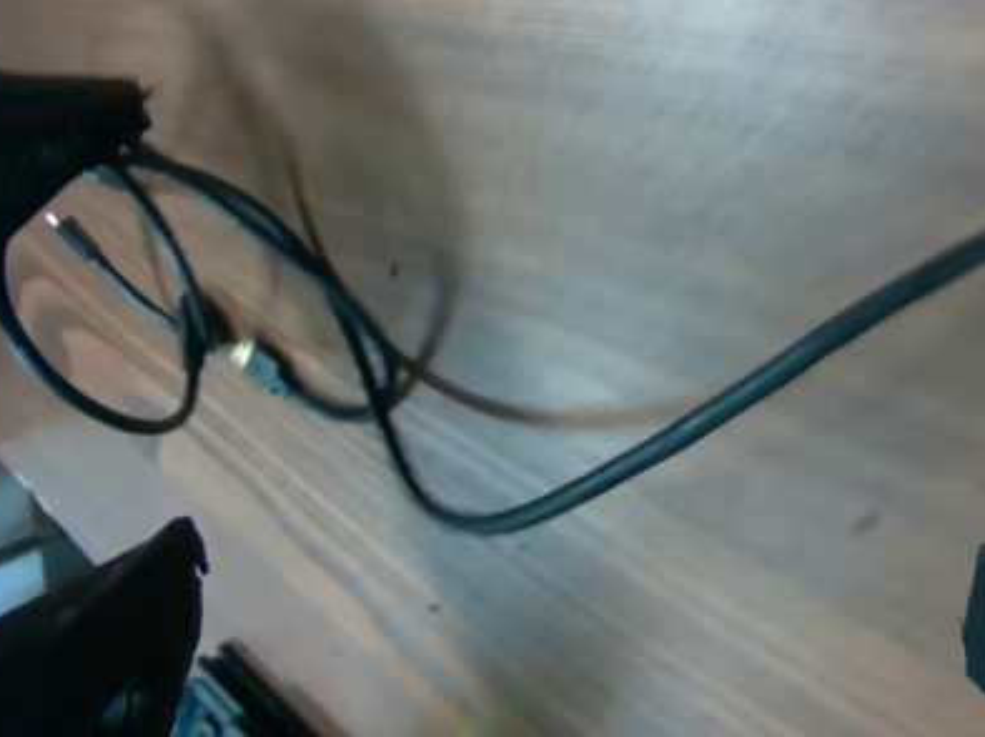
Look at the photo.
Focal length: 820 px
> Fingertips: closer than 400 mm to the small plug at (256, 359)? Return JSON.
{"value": true}
